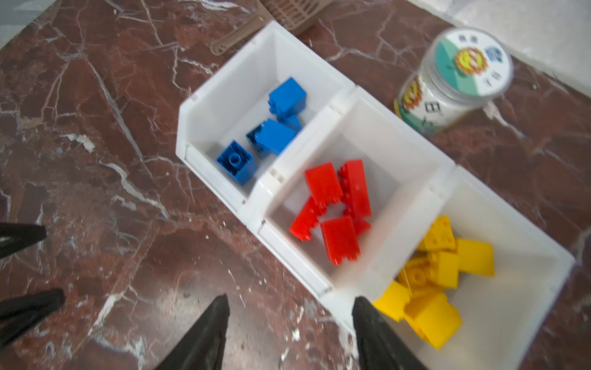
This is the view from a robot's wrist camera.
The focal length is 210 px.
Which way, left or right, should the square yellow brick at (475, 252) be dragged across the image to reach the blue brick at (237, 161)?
left
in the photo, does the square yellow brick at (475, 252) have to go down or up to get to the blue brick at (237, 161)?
up
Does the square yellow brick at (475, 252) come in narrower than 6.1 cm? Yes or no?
yes
